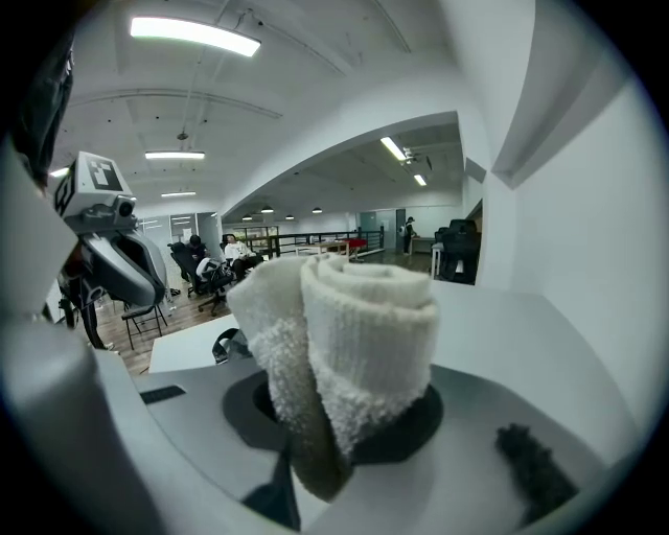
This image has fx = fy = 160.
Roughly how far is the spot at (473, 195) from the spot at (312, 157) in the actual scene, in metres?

2.707 metres

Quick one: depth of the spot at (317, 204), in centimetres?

It's about 555.9 centimetres away.

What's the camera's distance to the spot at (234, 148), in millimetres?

3385 millimetres from the camera.

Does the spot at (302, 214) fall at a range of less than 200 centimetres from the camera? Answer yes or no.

No.

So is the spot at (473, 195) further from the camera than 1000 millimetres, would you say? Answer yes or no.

Yes.

